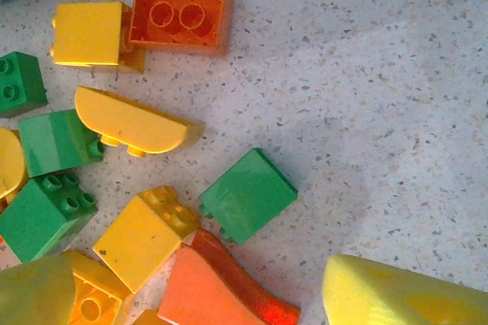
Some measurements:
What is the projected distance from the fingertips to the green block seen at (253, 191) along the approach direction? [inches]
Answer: 3.3
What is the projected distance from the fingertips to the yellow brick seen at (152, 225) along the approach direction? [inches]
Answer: 2.9
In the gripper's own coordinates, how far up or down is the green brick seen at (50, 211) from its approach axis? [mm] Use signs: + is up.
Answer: -52
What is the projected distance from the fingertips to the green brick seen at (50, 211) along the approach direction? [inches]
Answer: 3.6
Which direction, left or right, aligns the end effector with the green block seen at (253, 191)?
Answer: right
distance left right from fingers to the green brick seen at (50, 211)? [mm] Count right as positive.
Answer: -76
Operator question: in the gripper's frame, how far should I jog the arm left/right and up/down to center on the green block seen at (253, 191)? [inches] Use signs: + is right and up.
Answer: (1.1, -1.3)
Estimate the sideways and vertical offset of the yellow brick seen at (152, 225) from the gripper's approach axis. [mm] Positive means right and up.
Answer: (-20, -48)
